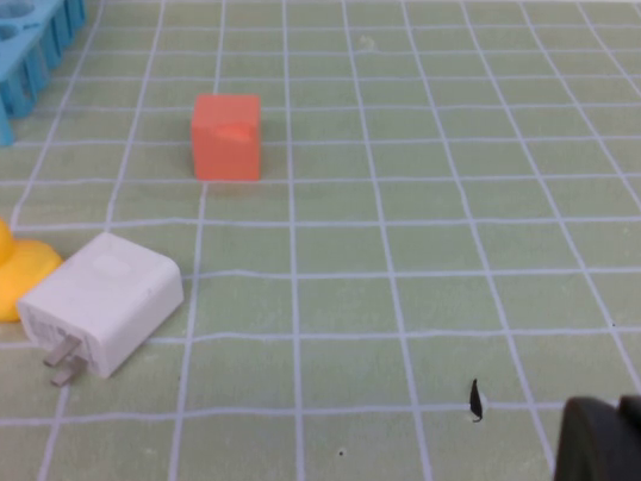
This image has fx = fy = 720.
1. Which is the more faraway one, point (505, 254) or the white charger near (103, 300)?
When point (505, 254) and the white charger near (103, 300) are compared by camera distance, the farther is point (505, 254).
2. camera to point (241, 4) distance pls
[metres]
The z-distance from the camera to point (241, 4) is 0.635 m.
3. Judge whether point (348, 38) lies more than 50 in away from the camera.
no
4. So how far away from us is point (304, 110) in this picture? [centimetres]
Seen from the camera, point (304, 110) lies at a depth of 50.1 cm.
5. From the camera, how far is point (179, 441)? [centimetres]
From where the picture was taken, point (179, 441) is about 29.4 cm away.
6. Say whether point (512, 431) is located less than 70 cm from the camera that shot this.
yes
